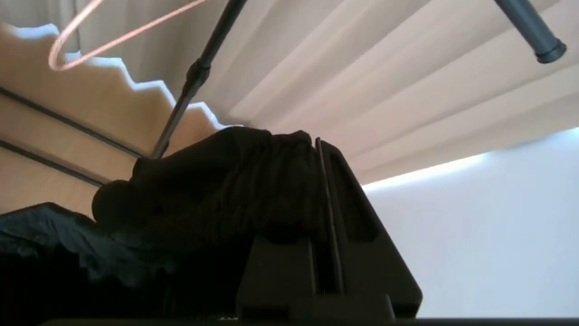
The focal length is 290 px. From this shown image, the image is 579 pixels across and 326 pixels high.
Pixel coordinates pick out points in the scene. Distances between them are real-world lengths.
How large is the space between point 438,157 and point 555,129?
0.360 m

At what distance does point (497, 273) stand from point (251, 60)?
102.7 centimetres

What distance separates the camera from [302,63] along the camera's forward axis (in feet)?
3.140

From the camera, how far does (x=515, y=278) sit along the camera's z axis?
82.0 cm

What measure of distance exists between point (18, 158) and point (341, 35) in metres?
1.081

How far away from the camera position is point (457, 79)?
0.820 meters

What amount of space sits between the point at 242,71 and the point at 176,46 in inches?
9.53

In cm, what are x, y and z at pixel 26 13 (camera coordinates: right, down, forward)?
(-89.6, -52.1, 98.7)

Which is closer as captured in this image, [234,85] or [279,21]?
[279,21]

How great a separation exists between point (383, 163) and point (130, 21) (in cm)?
113.0

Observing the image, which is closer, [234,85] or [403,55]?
[403,55]

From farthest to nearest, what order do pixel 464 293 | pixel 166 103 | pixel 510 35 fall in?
pixel 166 103
pixel 464 293
pixel 510 35

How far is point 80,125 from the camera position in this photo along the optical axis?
40.45 inches

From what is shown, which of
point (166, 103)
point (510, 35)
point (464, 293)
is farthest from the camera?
point (166, 103)

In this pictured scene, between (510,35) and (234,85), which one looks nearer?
(510,35)

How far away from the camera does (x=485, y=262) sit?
2.930 feet

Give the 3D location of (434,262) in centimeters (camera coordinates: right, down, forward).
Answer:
(51.0, 33.8, 101.0)

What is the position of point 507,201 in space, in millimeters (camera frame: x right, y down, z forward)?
(685, 115, 904)

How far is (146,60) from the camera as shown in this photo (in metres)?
1.128

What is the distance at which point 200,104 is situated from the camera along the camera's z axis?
1290 mm

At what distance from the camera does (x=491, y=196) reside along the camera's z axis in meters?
0.947

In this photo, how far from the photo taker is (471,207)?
0.982 metres

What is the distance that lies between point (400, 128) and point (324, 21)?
0.502 meters
